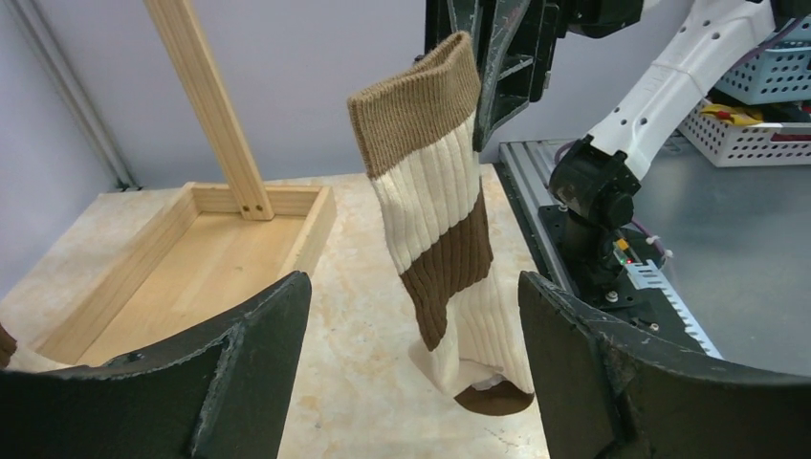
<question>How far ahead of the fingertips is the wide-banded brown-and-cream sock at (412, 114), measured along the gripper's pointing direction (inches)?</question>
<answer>1.6 in.</answer>
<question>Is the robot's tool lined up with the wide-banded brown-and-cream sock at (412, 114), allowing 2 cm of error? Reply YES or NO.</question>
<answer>NO.</answer>
